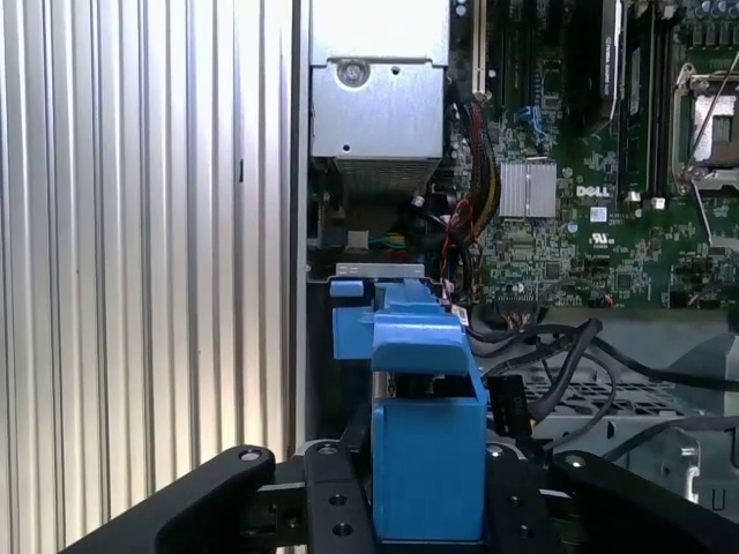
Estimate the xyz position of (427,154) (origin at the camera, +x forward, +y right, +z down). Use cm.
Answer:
(21.7, 2.8, -6.1)

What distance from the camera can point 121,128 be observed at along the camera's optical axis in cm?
37.7

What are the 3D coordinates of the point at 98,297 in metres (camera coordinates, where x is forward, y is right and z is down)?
(0.383, -0.228, 0.012)

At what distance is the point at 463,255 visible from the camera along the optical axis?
0.995ft

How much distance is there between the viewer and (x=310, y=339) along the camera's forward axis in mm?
244

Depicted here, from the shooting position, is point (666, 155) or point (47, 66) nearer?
point (666, 155)

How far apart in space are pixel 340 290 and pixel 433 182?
0.165 meters

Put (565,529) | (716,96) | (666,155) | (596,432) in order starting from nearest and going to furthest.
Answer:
(565,529) → (596,432) → (716,96) → (666,155)

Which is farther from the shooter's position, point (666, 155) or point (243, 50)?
point (243, 50)

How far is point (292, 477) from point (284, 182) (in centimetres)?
30.8

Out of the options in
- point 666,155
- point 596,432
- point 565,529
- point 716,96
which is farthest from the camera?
point 666,155

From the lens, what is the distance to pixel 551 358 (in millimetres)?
373

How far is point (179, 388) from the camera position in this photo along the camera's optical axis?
38.3 cm

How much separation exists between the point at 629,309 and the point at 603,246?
61 millimetres

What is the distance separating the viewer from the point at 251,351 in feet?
1.260

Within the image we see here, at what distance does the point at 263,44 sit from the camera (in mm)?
379

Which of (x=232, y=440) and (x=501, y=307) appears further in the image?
(x=232, y=440)

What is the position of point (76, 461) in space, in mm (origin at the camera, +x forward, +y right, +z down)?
(384, -248, 151)

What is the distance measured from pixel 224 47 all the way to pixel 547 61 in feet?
0.861

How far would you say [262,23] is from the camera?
0.379m

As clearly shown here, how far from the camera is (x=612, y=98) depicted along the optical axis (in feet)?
0.946

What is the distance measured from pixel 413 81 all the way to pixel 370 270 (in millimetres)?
93

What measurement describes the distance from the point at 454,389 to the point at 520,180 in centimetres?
28.6
